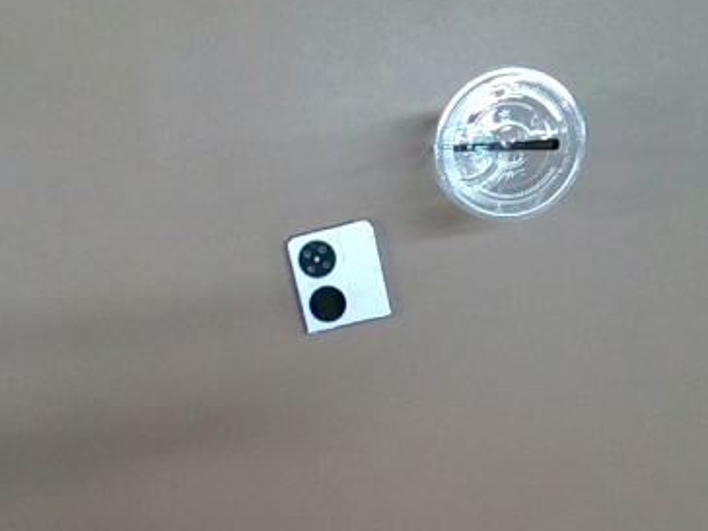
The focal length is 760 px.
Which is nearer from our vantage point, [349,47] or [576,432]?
[349,47]

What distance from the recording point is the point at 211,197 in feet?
2.110

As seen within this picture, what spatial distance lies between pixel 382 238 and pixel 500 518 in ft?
0.927

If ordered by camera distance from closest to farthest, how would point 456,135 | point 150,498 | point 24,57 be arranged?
point 456,135 < point 24,57 < point 150,498

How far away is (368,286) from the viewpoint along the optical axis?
2.154 feet

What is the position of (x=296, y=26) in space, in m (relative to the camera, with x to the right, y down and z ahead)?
(-0.048, -0.192, 0.630)

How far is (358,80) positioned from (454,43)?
0.266 feet

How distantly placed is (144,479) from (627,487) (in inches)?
17.48

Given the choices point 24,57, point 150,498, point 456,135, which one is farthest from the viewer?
point 150,498

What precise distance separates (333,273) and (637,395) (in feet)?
0.955

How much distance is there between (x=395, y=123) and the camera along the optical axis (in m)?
0.644

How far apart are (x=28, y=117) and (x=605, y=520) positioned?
0.626m

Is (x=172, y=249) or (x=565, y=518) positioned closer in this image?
(x=172, y=249)

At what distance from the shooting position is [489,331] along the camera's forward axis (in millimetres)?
669

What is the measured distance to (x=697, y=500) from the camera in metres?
0.697

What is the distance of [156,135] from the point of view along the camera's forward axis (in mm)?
635

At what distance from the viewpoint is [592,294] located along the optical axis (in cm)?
66.9

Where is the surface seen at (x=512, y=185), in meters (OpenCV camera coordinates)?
(0.104, -0.052, 0.521)

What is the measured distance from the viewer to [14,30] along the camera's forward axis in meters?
0.619

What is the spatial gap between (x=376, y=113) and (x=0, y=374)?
0.404 m

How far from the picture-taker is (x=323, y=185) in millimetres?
647

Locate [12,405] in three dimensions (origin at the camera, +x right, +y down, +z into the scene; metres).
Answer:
(-0.313, 0.127, 0.656)

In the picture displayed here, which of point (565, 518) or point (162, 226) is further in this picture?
point (565, 518)
